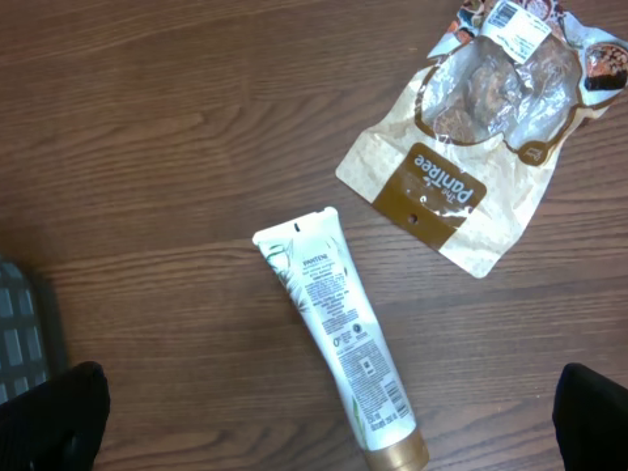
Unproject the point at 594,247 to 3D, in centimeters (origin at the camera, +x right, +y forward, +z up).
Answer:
(23.6, 34.7, -1.0)

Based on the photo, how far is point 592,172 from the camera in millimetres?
353

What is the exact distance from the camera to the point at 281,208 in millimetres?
382

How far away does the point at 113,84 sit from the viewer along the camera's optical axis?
0.414 metres

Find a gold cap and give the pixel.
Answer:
[398, 453]

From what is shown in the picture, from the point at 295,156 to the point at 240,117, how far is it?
0.065 m

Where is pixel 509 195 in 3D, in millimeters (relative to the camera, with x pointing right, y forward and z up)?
(162, 346, 33)

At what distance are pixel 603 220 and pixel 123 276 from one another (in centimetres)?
42.4

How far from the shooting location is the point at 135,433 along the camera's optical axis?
37.8 cm

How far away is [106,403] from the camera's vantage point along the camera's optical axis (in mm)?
98

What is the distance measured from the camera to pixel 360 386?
12.29 inches

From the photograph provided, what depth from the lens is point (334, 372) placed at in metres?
0.316

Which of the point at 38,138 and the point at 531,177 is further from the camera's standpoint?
the point at 38,138

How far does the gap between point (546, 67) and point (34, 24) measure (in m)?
0.483

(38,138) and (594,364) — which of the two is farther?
(38,138)

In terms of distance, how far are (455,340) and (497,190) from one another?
130 millimetres

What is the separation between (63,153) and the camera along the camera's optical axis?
0.413 m

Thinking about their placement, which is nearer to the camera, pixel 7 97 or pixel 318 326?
pixel 318 326
